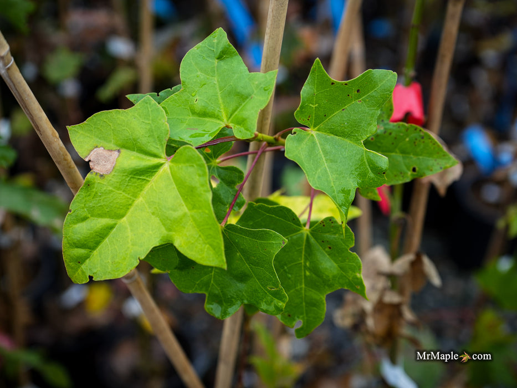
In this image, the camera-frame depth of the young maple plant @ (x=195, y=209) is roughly 25.6 centimeters.
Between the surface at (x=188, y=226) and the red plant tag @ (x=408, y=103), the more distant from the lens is the red plant tag @ (x=408, y=103).
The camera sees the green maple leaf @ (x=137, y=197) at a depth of 26.6 centimeters.
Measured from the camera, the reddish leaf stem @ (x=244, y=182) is 29.1 centimeters away.
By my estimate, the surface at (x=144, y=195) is 26.6 centimeters from the camera.
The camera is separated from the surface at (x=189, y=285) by 29.2 centimeters.
